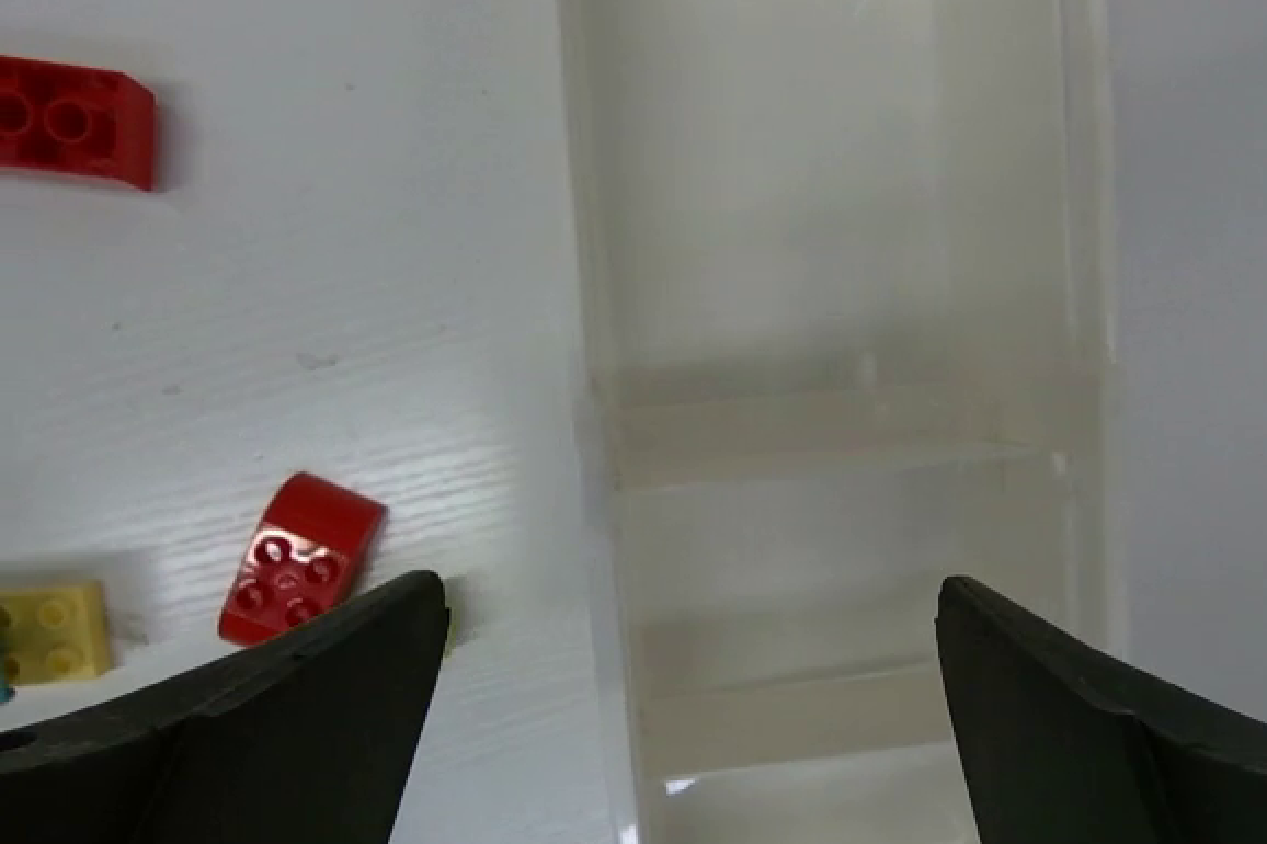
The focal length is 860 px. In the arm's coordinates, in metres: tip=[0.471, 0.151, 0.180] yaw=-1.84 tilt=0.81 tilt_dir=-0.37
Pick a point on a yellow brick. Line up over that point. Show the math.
Yellow brick: at (51, 628)
Going straight down, the gripper lands at: (663, 510)
Gap right in the image ≈ -0.199 m
Gap up in the image ≈ -0.035 m
Image right, in the arm's axes = (cos(yaw), sin(yaw)) = (cos(-1.84), sin(-1.84)) = (-0.266, -0.964)
Image up, in the arm's axes = (-sin(yaw), cos(yaw)) = (0.964, -0.266)
Move = gap right · image right + gap up · image up = -0.199 · (-0.266, -0.964) + (-0.035) · (0.964, -0.266) = (0.019, 0.201) m
New position = tip + move = (0.471, 0.151) + (0.019, 0.201) = (0.490, 0.352) m
Length of the move = √(0.019² + 0.201²) = 0.202 m
Lined up already (within 0.02 m)? 0.202 ≥ 0.02, so no
